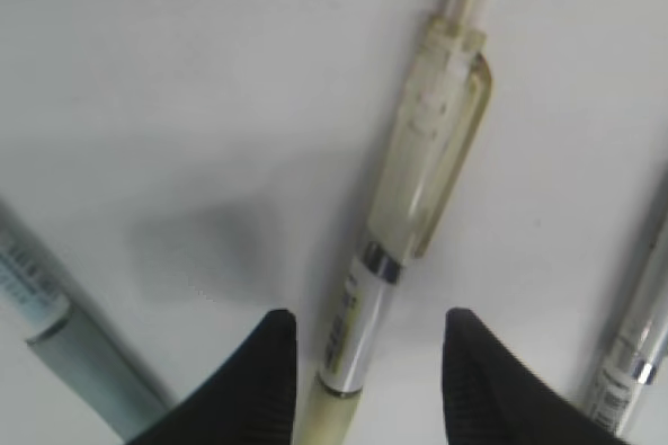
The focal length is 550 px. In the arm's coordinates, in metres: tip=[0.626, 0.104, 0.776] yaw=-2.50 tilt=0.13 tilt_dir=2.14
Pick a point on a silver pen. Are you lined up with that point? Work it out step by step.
Silver pen: pixel (659, 303)
Going straight down, the gripper lands at: (371, 341)
Error right in the image: about 0.062 m
Error up in the image: about 0.010 m
Image right, in the arm's axes = (cos(yaw), sin(yaw)) = (cos(-2.50), sin(-2.50)) = (-0.801, -0.598)
Image up, in the arm's axes = (-sin(yaw), cos(yaw)) = (0.598, -0.801)
Move = error right * image right + error up * image up = 0.062 * (-0.801, -0.598) + 0.010 * (0.598, -0.801) = (-0.044, -0.045) m
Goal = tip + move = (0.626, 0.104) + (-0.044, -0.045) = (0.582, 0.059) m
Distance to move = sqrt((-0.044)^2 + (-0.045)^2) = 0.063 m
Lined up (within 0.02 m)? 0.063 >= 0.02, so no
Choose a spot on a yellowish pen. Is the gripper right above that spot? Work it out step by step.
Yellowish pen: pixel (394, 258)
Going straight down, the gripper lands at: (371, 341)
Error right in the image: about 0.004 m
Error up in the image: about 0.022 m
Image right, in the arm's axes = (cos(yaw), sin(yaw)) = (cos(-2.50), sin(-2.50)) = (-0.801, -0.598)
Image up, in the arm's axes = (-sin(yaw), cos(yaw)) = (0.598, -0.801)
Move = error right * image right + error up * image up = 0.004 * (-0.801, -0.598) + 0.022 * (0.598, -0.801) = (0.010, -0.020) m
Goal = tip + move = (0.626, 0.104) + (0.010, -0.020) = (0.636, 0.084) m
Distance to move = sqrt(0.010^2 + (-0.020)^2) = 0.022 m
Lined up (within 0.02 m)? 0.022 >= 0.02, so no
